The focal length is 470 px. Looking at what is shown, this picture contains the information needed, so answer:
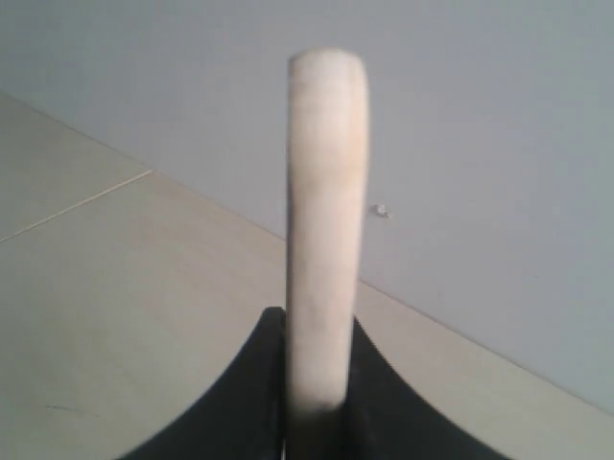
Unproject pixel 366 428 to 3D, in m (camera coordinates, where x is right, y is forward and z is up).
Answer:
(0.009, 0.069, -0.032)

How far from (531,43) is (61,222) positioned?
74.1 centimetres

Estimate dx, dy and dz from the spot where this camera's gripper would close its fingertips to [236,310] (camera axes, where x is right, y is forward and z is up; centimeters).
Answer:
(-8.9, 49.4, -9.6)

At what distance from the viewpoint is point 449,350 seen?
549 mm

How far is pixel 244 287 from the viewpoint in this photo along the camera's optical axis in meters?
0.647

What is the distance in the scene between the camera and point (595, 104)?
33.6cm

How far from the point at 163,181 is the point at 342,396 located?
0.861 metres

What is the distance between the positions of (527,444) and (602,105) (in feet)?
1.048

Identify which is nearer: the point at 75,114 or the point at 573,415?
the point at 573,415

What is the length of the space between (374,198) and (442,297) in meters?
0.139

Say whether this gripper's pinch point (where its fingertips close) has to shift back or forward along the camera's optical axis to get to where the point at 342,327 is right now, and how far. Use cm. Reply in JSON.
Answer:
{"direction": "back", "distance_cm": 4.4}

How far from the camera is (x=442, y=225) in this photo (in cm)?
49.2

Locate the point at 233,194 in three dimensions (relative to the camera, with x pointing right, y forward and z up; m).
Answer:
(-0.115, 0.755, 0.028)

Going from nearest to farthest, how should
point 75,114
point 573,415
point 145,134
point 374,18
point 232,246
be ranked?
point 374,18 → point 573,415 → point 232,246 → point 145,134 → point 75,114

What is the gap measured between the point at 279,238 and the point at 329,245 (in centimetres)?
66.6

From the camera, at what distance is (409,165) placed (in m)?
0.479

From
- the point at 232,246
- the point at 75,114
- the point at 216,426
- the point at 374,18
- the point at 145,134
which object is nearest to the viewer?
the point at 216,426

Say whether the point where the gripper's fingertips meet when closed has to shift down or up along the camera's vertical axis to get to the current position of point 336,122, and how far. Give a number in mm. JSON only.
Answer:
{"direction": "up", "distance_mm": 44}

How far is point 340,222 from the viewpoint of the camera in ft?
0.224

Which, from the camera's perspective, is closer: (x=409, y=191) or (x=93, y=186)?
(x=409, y=191)

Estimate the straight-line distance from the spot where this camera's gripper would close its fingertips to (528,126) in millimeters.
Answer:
326

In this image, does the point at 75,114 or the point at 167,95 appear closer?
the point at 167,95

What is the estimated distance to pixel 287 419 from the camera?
0.086 metres

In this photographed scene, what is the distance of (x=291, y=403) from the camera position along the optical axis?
0.083 meters

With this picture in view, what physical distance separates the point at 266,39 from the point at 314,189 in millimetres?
500

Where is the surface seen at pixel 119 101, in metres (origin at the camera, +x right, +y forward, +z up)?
(-0.337, 0.861, 0.200)

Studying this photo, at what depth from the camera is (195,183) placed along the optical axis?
32.60 inches
